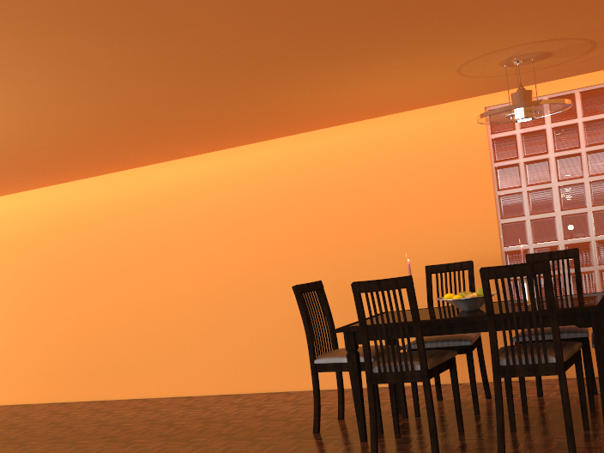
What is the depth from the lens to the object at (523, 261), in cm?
364.9
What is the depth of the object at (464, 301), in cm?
377.3
